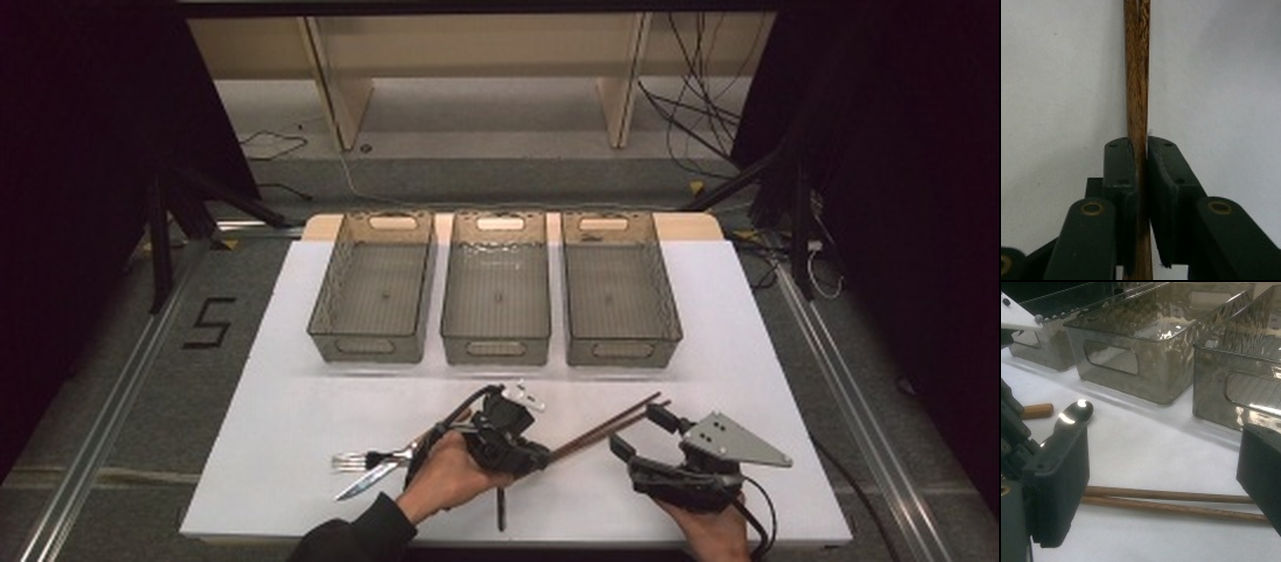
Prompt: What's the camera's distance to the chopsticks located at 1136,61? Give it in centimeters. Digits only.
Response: 13.5

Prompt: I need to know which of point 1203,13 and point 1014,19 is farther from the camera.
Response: point 1203,13

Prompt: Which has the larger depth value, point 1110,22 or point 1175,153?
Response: point 1110,22

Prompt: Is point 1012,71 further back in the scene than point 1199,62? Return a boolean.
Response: false

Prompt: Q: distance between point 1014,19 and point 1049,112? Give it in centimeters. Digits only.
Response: 4.6

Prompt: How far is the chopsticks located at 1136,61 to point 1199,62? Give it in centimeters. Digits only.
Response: 4.0

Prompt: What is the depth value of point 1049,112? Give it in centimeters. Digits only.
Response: 11.9

